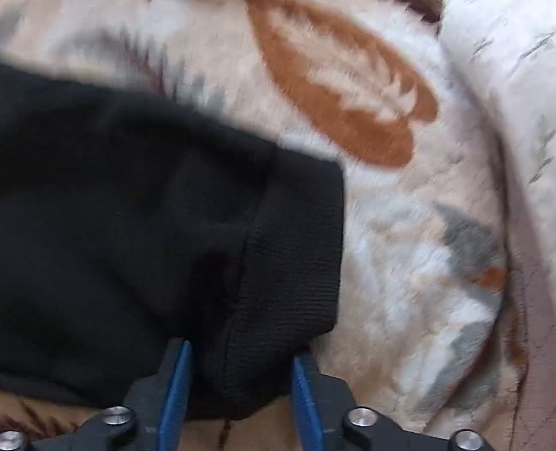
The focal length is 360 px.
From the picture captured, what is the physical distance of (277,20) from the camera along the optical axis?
217 millimetres

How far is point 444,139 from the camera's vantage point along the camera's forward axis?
0.204 metres

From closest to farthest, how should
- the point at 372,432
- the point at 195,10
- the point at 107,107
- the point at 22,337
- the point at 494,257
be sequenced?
the point at 372,432, the point at 22,337, the point at 107,107, the point at 494,257, the point at 195,10

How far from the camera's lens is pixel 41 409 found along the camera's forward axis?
11.6cm

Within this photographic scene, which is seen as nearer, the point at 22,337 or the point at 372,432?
the point at 372,432

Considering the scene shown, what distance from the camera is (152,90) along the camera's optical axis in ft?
0.596

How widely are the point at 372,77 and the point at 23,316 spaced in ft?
0.758

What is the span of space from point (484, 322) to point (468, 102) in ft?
0.492

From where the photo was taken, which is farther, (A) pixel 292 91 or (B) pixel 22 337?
(A) pixel 292 91

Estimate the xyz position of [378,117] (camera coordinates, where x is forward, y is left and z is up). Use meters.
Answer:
(0.199, -0.060, 0.063)

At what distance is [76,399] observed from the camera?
0.380ft

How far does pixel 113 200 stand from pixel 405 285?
13.8 cm

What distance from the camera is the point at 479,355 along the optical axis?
15.7 cm

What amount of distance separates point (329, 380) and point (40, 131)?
16.0 cm

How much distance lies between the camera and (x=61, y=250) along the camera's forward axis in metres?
0.130

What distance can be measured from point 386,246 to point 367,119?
0.247 ft

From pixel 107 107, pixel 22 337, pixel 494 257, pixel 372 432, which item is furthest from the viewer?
pixel 494 257

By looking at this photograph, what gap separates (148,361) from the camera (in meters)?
0.121

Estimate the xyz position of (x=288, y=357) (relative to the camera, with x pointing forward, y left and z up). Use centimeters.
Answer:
(11.4, -0.4, -4.3)

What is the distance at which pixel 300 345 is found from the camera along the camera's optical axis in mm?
116

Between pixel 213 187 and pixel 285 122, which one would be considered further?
pixel 285 122

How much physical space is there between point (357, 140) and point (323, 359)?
11.4 centimetres

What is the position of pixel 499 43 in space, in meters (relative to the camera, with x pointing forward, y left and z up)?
(0.147, -0.120, 0.098)
